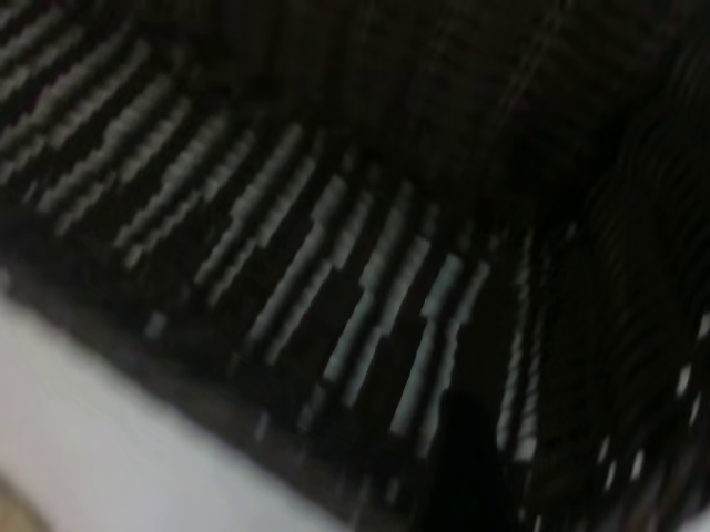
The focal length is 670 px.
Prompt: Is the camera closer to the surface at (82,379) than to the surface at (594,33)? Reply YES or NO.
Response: NO.

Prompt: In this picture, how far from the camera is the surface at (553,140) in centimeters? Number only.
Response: 18.6

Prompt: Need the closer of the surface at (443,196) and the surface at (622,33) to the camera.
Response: surface at (622,33)

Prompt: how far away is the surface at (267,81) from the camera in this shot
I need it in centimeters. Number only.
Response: 21.2

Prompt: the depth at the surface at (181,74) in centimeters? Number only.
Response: 22.2

